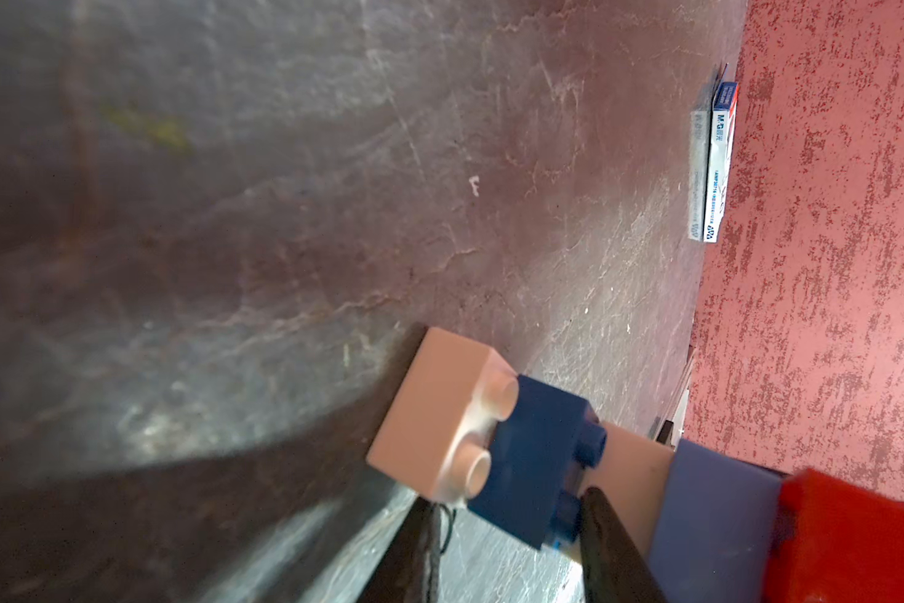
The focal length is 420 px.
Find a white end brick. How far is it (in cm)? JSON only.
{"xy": [433, 420], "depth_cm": 9.0}
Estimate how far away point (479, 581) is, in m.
0.15
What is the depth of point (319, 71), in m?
0.07
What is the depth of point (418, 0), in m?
0.08
